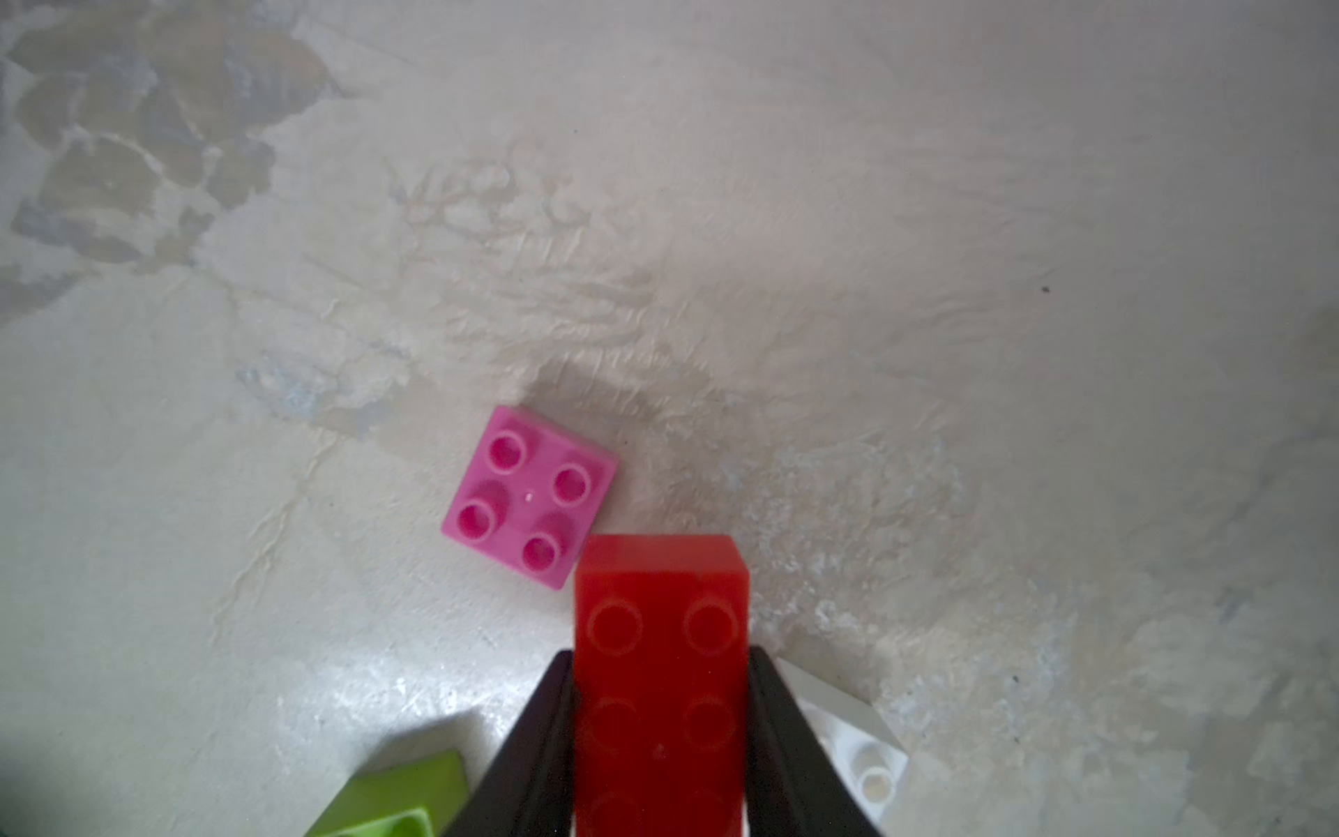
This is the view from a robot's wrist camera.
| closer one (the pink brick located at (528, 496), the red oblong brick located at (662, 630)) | The red oblong brick. |
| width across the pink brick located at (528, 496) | 0.03 metres. |
